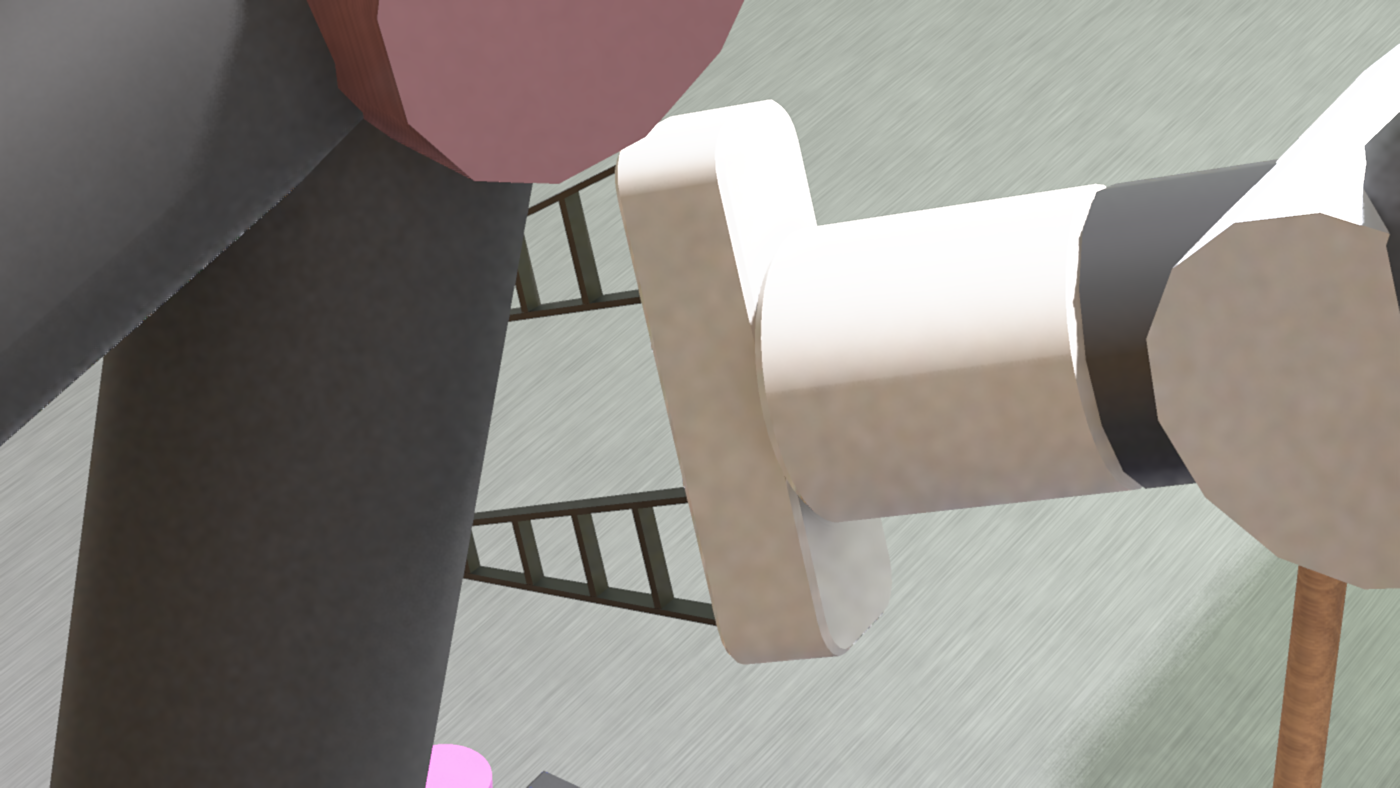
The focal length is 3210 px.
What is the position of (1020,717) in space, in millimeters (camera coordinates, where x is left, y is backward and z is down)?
(-210, -2104, 212)

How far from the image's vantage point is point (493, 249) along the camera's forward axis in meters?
0.555

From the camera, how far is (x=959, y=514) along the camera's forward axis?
2282 millimetres

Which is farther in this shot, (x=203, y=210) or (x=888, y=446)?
(x=888, y=446)

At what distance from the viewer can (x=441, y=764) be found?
3.172 ft

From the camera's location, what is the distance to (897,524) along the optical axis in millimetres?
2274

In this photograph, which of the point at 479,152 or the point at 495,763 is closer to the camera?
the point at 479,152

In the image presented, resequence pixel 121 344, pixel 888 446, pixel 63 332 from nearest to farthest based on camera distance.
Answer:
pixel 63 332 → pixel 121 344 → pixel 888 446

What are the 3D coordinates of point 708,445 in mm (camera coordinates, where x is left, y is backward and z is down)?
(-2, -751, 12)

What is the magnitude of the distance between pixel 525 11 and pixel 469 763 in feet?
1.601

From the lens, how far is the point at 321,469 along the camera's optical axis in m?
0.553

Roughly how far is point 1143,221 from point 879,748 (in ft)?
4.612

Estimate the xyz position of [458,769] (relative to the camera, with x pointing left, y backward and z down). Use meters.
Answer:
(0.073, -0.965, 0.113)

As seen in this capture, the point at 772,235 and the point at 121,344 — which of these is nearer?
the point at 121,344

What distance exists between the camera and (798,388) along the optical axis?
0.727m

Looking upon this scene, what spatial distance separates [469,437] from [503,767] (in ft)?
4.991

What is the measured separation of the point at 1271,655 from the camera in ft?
7.055

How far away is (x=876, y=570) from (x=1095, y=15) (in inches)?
84.48

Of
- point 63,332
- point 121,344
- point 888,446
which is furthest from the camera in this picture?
point 888,446

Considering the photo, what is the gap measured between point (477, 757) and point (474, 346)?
1.397 ft

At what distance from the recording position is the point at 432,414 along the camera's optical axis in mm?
559

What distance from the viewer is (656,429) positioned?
2372 mm

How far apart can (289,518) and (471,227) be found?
0.060 m
